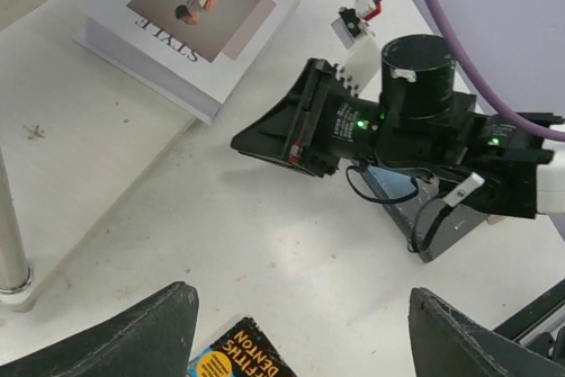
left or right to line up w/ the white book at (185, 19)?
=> Left.
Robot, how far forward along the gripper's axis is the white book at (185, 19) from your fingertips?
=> Around 15.5 in.
